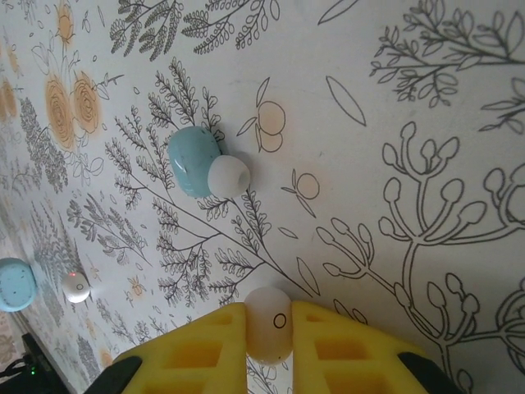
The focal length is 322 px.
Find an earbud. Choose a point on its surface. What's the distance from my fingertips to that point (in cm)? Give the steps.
Where the fingertips would meet: pixel (268, 318), depth ≈ 9.3 cm
Earbud: pixel (269, 330), depth ≈ 8.7 cm
Forward = object depth − fingertip depth = 8.7 − 9.3 = -0.6 cm
Right of the fingertips ≈ 0.0 cm
Down from the fingertips ≈ 0.1 cm
Distance = √(forward² + right² + down²) = √((-0.6)² + 0.0² + 0.1²) = 0.6 cm
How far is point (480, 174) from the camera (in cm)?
5.7
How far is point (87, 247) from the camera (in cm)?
21.1
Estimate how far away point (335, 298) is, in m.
0.09
